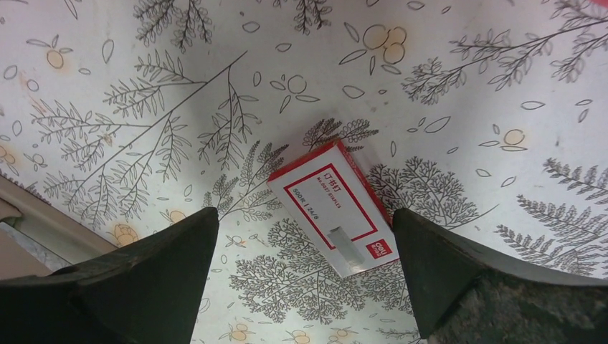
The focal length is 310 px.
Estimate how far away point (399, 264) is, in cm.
17.2
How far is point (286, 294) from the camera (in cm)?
19.8
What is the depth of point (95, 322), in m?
0.064
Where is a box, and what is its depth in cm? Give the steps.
Pixel: (322, 189)
Edges: (307, 233), (373, 191)
Size in the image = sqrt((373 - 307)**2 + (233 - 191)**2) = 78 px
True size ~ 4.0 cm
Distance = focal length * true size / size in the image = 310 * 4.0 / 78 = 15.9 cm
